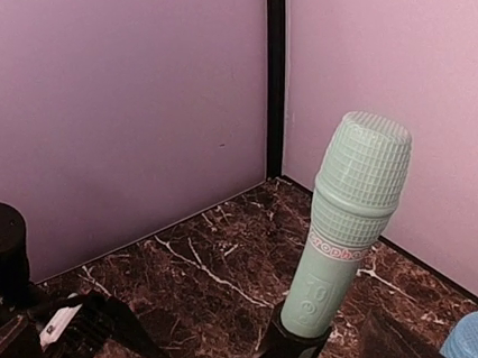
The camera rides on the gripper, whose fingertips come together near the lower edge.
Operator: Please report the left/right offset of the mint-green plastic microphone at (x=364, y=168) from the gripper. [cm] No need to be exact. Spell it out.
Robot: Right: seven centimetres
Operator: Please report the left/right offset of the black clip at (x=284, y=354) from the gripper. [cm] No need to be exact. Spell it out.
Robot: Right: five centimetres
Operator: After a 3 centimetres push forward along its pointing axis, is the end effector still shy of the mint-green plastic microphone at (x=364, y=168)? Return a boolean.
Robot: True
